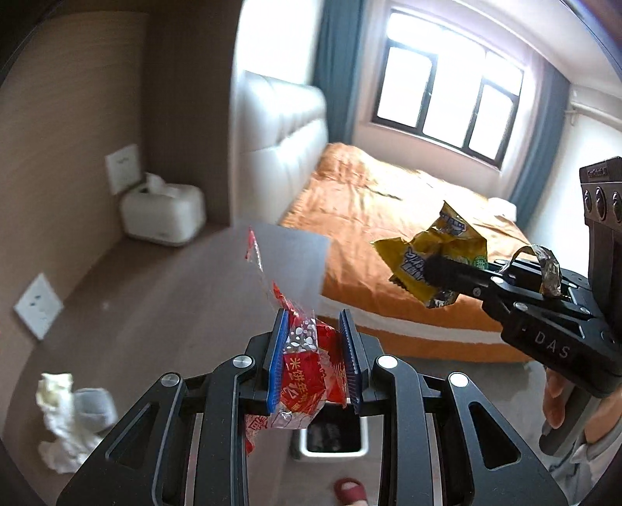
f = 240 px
Could you estimate how much farther the point at 289,66 is from the camera than the white bin at 334,438? I need it in mm. Format: JSON
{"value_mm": 383}
Distance from camera: which is greater, the red wrapper at 307,370 or the white box at 163,212? Format: JSON
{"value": "white box"}
How far does the orange bed at 389,218 lie from the point of view of this shot? I need it in mm. Format: JSON
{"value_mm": 1159}
Is the camera closer to the point at 346,98 than to the brown desk at 163,296? Format: JSON
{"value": false}
the depth at the point at 397,121? I need it in mm. Format: JSON
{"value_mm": 2030}
What's the distance from my viewpoint to the point at 445,84? I need it in mm. Format: JSON
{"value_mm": 1630}
